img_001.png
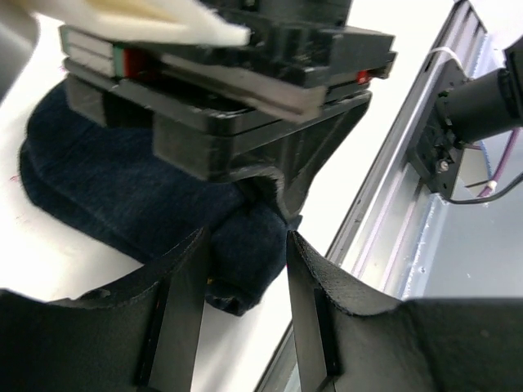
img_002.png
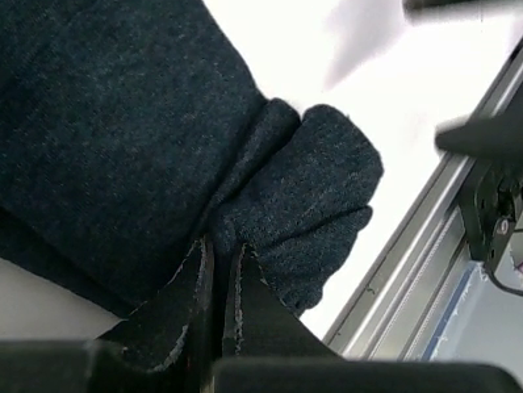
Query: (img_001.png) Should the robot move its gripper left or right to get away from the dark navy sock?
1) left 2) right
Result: 2) right
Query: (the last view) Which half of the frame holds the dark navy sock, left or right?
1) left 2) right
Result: 1) left
